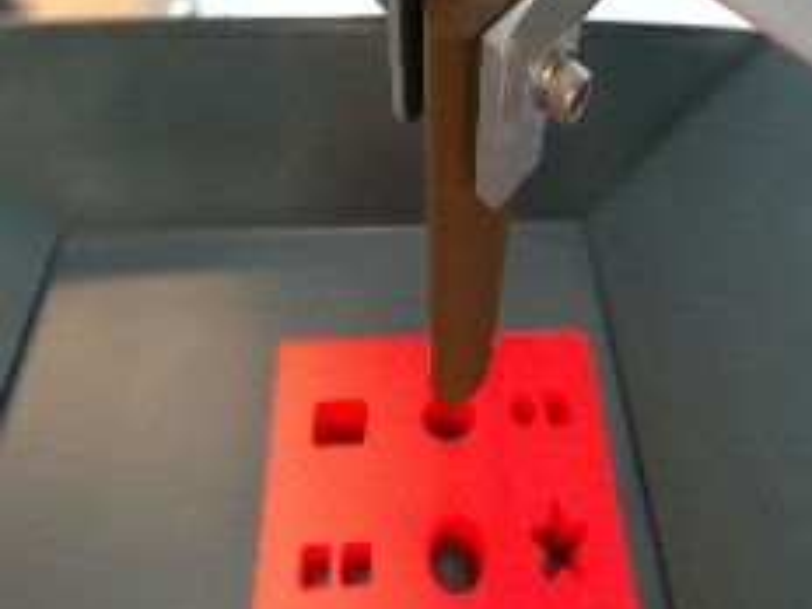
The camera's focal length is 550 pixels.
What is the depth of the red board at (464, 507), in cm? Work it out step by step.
Real span ≈ 22.4 cm
Edge pixels: (264, 507), (617, 507)
Span in the image = 617 − 264 = 353 px
Distance = focal length × real span ÷ span in the image = 550 × 22.4 ÷ 353 = 34.9 cm
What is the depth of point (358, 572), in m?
0.345
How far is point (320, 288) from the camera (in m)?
0.472
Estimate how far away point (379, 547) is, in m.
0.330
